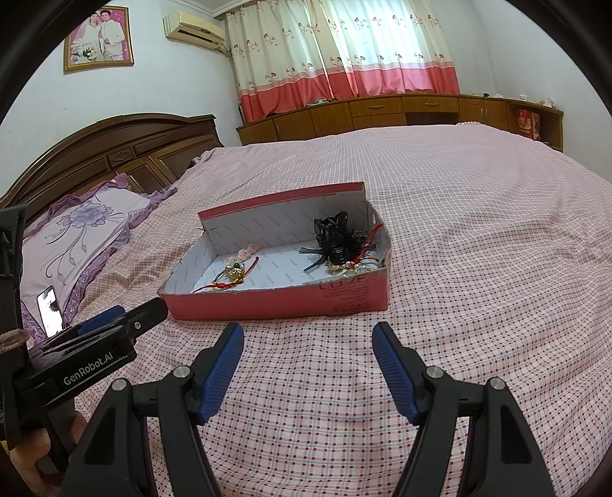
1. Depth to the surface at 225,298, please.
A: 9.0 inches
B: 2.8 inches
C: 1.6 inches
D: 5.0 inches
A
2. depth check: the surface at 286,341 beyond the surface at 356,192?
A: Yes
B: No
B
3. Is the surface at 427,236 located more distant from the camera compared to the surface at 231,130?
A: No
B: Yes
A
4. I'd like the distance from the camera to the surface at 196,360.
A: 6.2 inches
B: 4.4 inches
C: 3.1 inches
C
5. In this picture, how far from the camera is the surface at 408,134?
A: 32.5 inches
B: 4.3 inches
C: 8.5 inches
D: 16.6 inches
A
